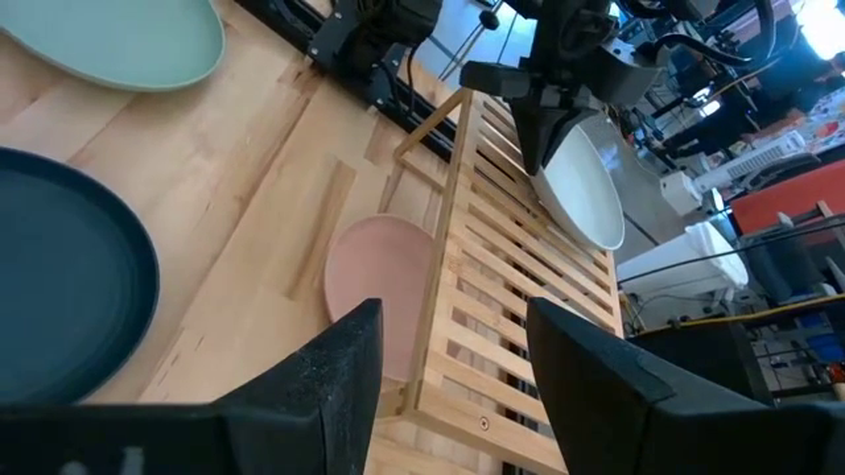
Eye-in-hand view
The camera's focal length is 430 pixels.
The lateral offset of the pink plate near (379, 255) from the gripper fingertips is 5.9 cm left.
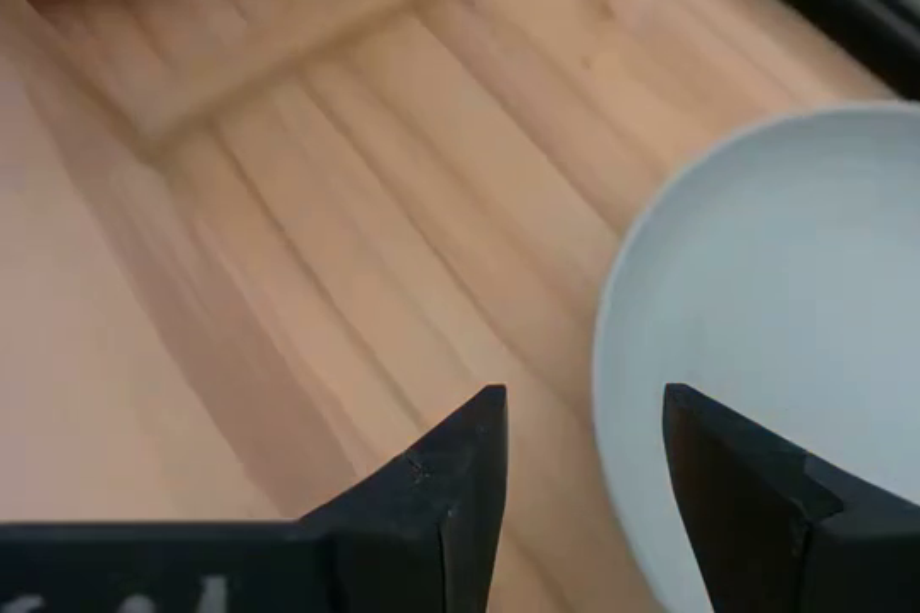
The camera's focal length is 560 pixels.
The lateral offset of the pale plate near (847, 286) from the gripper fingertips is 9.9 cm right.
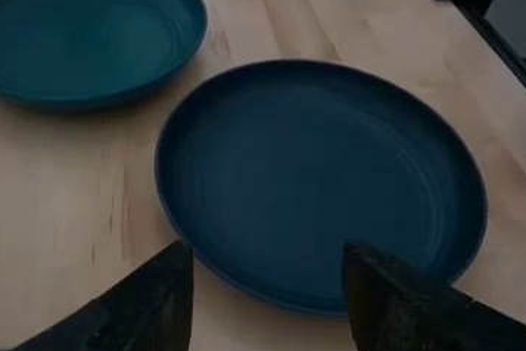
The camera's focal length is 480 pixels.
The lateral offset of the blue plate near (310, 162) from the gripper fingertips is 4.0 cm right.
